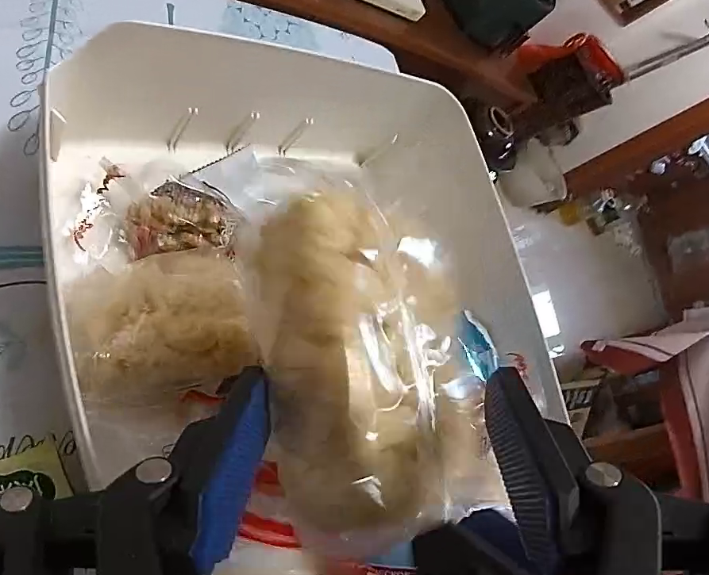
In the real scene, the surface at (659, 244) and the white plastic bin at (217, 81) are separated by 3.21 m, point to point.
From the look of it, the white plastic bin at (217, 81) is 0.22 m from the camera.
The scene depth at the surface at (659, 244) is 2.71 m.
The camera's distance to the surface at (101, 300) comes out to 0.17 m.
Of the two, the surface at (522, 286) and the surface at (93, 361), the one nearest the camera is the surface at (93, 361).
The actual distance between the surface at (93, 361) and the surface at (522, 286) is close to 0.23 m.
